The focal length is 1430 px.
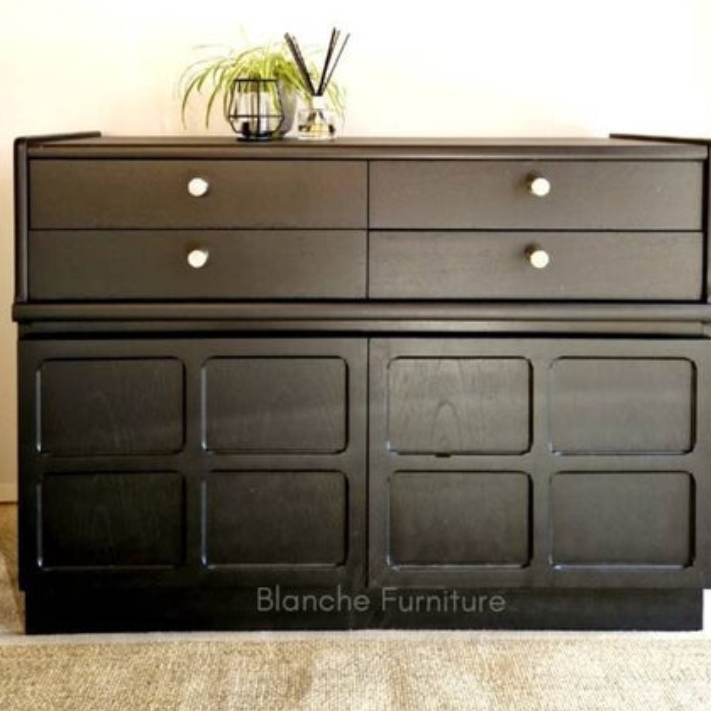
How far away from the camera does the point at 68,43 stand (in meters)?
2.96

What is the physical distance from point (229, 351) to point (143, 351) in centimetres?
14

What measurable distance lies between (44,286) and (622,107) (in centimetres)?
134

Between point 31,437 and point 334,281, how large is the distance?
0.55 meters

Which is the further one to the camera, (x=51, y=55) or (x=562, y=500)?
(x=51, y=55)

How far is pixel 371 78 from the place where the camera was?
117 inches

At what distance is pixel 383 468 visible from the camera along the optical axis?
2.33 m

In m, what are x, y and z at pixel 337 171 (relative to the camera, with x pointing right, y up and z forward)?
(-0.03, 0.29, 2.30)

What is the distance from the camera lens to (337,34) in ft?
9.17

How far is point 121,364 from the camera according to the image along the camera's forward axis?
2313mm

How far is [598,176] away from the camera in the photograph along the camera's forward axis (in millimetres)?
2313

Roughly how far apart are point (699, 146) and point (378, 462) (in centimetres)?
73

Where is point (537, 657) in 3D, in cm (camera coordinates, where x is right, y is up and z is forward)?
(28, -47, 223)

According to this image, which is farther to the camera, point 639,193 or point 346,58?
point 346,58

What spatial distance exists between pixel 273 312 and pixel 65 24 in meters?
1.02

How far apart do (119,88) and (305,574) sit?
118cm

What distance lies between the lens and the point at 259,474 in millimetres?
2330

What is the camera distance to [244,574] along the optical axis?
234 centimetres

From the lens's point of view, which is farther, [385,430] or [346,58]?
[346,58]

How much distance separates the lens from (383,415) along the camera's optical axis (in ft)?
7.62

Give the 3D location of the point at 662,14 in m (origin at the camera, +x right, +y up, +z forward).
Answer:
(0.64, 0.71, 2.99)
